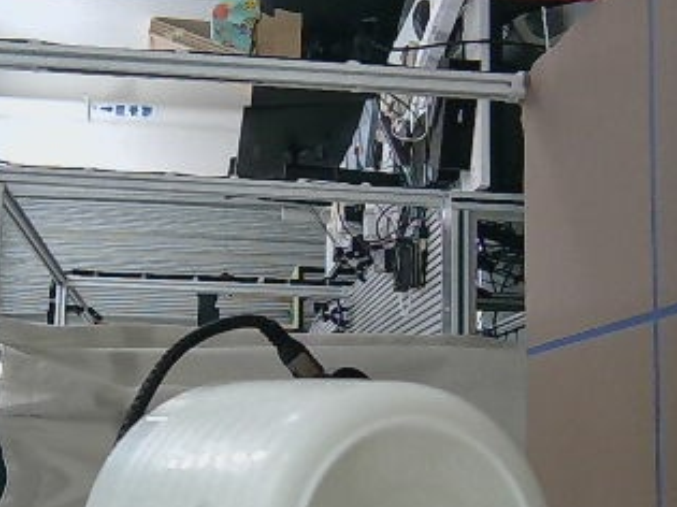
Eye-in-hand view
Q1. What's the range from the camera to the spot at pixel (445, 374)? Use a full sentence.
A1. In camera coordinates, the spot at pixel (445, 374) has a depth of 1.95 metres.

Q2. What depth does the camera see the spot at pixel (22, 329) at? Use a full sentence.
A2. The picture puts the spot at pixel (22, 329) at a depth of 1.89 metres.

Q3. How far away does the spot at pixel (392, 196) sit from the point where this was shot? Use a full sentence.
A3. The spot at pixel (392, 196) sits 2.13 metres from the camera.

